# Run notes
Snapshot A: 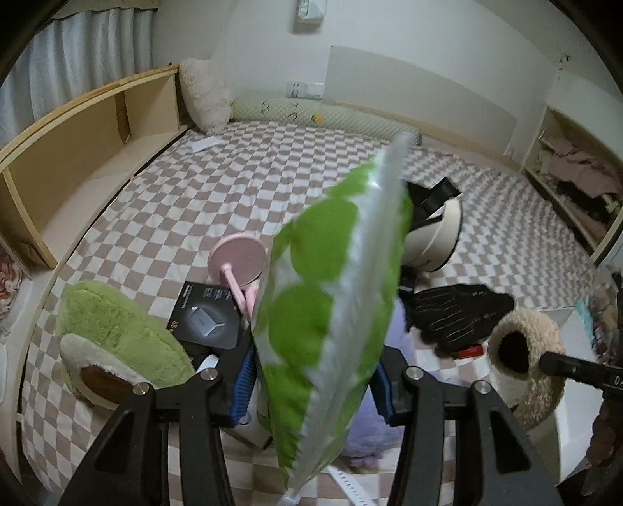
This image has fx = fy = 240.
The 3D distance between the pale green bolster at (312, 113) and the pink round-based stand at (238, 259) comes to 85.1 centimeters.
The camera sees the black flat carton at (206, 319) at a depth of 28.5 centimeters.
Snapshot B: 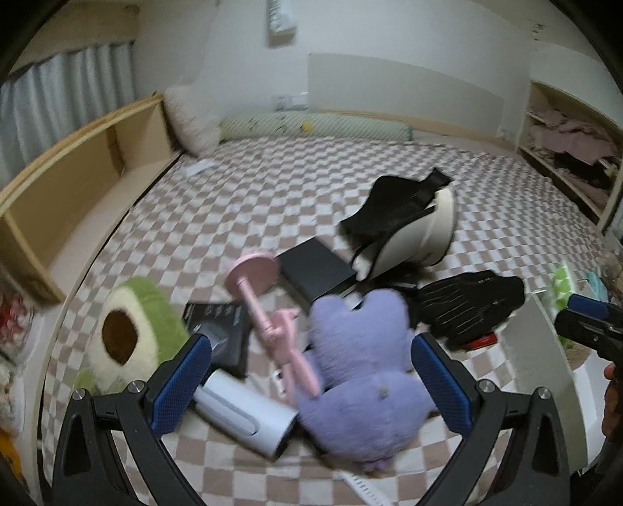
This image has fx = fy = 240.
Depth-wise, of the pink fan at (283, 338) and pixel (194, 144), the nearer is the pink fan at (283, 338).
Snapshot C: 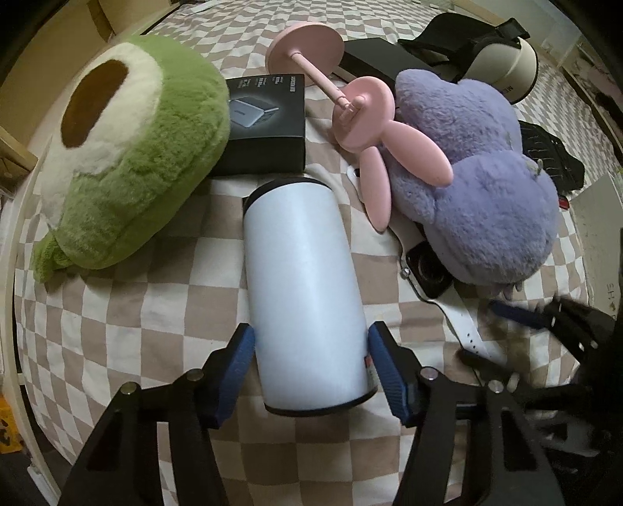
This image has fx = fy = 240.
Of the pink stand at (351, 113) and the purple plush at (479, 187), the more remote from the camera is the pink stand.
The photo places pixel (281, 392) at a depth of 10.4 centimeters.
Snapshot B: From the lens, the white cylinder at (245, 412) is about 21.2 centimeters away.
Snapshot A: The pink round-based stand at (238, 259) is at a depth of 33.9 centimeters.
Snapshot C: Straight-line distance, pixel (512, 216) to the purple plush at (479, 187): 2.7 centimeters.
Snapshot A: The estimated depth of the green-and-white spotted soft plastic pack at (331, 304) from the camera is 5.9 centimeters.
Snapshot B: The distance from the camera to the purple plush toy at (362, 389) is 20.2 centimeters.
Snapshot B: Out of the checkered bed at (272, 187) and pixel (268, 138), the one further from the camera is pixel (268, 138).
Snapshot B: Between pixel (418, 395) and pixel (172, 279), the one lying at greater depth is pixel (172, 279).
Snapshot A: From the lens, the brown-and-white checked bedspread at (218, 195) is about 51.9 centimeters away.
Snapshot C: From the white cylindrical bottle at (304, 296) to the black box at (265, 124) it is 12.8 centimeters.
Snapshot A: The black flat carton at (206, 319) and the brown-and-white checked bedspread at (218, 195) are 34.3 centimeters apart.
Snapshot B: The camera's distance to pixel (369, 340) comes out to 24.1 centimeters.
